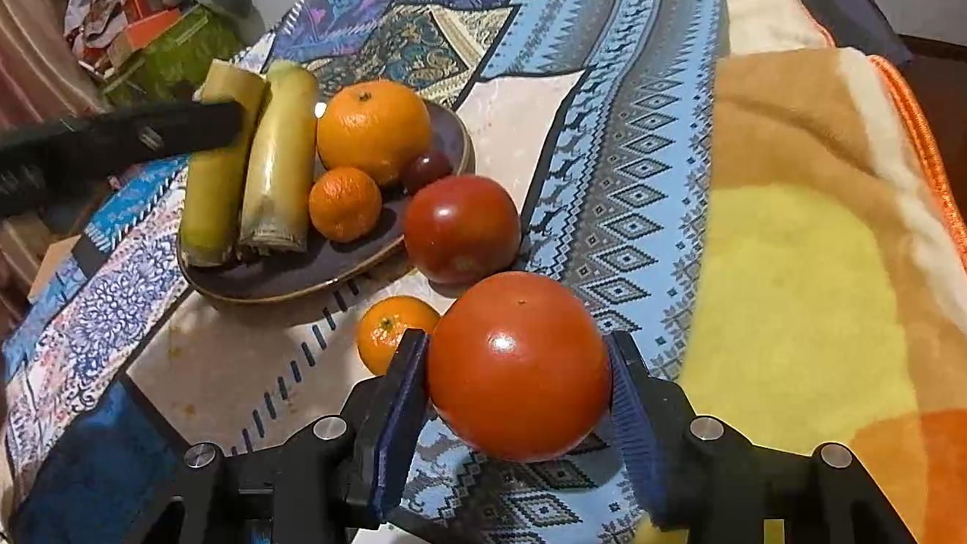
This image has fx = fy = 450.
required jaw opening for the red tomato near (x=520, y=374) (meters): 0.045
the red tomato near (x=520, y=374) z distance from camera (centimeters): 9.4
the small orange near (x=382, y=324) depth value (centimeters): 15.9
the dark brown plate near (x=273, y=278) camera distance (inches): 8.3
